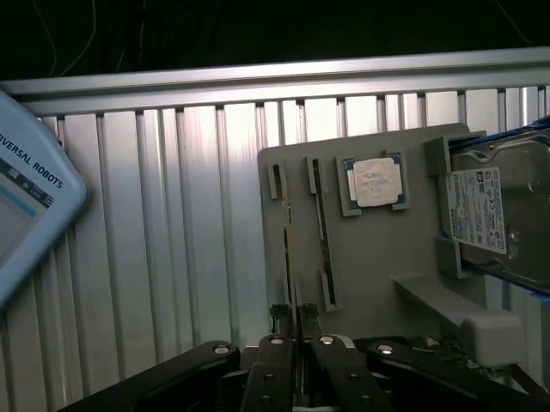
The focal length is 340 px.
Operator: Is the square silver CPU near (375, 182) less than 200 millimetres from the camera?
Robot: No.
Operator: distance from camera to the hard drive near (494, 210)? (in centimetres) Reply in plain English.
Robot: The depth of the hard drive near (494, 210) is 23.9 centimetres.
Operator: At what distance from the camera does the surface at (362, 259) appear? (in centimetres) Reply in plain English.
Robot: The surface at (362, 259) has a depth from the camera of 32.9 centimetres.
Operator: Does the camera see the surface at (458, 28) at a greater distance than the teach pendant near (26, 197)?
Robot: Yes.
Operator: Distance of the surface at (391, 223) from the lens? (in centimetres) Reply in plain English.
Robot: The distance between the lens and the surface at (391, 223) is 32.7 centimetres.
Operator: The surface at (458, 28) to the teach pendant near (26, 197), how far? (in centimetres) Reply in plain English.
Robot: distance from the surface at (458, 28) to the teach pendant near (26, 197) is roughly 131.5 centimetres
